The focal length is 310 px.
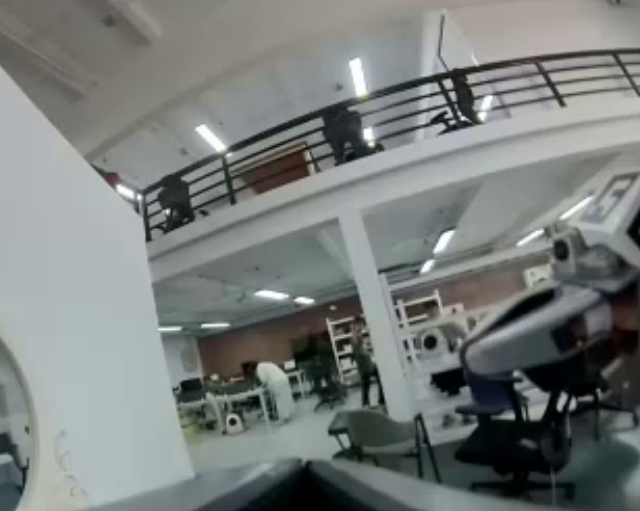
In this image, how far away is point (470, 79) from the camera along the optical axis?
11.373 ft

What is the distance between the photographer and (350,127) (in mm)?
3603

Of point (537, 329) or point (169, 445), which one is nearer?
point (537, 329)

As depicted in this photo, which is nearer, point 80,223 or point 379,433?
point 80,223

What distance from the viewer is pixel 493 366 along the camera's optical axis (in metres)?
0.20

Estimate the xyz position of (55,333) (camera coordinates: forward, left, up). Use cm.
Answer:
(75.8, 82.2, -21.2)

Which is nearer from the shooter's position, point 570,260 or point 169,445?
point 570,260

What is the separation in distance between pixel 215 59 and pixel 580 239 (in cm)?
429.6

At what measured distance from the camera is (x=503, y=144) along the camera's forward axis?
10.033ft

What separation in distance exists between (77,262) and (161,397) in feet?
2.21

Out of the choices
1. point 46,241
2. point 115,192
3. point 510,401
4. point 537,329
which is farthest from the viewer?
point 510,401

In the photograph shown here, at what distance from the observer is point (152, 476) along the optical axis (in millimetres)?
910

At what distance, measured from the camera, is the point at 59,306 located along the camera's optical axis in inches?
31.97

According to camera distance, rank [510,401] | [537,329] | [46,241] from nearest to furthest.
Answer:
[537,329] → [46,241] → [510,401]

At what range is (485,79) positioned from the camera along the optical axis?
3.45m

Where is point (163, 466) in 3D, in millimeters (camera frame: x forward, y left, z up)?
(993, 640, -844)

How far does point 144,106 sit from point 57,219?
3.47 m

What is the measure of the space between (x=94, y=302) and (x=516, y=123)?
3870mm

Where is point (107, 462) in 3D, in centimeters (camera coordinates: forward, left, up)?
(74.4, 70.0, -65.5)

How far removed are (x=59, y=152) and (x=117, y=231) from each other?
42.4 centimetres

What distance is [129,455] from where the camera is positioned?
0.85m

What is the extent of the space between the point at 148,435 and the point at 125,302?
0.57 meters

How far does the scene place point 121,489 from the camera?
74.6cm
